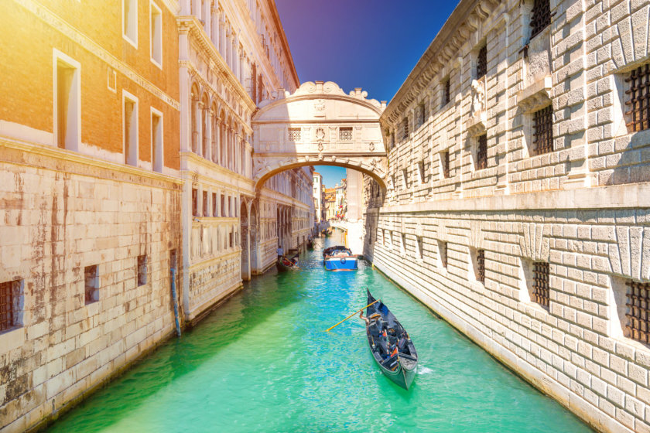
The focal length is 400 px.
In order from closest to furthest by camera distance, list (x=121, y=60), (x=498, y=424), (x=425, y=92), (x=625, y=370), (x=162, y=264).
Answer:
(x=625, y=370), (x=498, y=424), (x=121, y=60), (x=162, y=264), (x=425, y=92)

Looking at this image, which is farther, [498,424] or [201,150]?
[201,150]

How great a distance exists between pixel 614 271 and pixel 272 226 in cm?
2391

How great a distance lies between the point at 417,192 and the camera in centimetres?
1712

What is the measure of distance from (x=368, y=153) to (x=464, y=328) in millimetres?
13097

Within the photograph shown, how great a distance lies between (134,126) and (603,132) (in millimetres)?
9580

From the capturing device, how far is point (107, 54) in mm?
8266

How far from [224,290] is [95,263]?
353 inches

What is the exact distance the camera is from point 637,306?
232 inches

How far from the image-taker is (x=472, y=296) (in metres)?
11.2

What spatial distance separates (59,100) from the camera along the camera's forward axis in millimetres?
7320

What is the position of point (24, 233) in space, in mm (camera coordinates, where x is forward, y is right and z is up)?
(6090, -4589, -254)

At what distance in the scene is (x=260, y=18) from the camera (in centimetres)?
2481

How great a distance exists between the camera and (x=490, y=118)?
10.4m

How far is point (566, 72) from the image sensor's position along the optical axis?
7273 mm

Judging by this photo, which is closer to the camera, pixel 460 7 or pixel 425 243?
pixel 460 7

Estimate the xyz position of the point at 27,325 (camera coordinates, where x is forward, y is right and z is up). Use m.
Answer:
(6.11, -4.55, -1.66)

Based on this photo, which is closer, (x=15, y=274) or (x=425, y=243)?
(x=15, y=274)

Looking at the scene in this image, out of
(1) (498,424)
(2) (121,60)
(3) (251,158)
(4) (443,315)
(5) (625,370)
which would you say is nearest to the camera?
(5) (625,370)

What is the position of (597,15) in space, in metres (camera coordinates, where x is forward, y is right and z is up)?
(6.44, 4.40, 3.24)

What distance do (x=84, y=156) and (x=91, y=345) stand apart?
142 inches

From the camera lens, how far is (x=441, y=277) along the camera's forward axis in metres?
13.9

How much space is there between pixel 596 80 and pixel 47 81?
8988 mm
